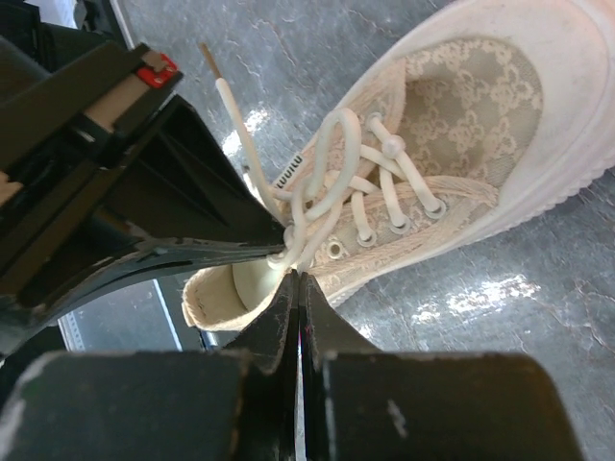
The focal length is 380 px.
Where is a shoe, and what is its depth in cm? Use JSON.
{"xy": [479, 124], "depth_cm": 14.9}
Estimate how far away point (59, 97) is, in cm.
9.3
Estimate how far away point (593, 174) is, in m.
0.139
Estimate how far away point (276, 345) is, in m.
0.082
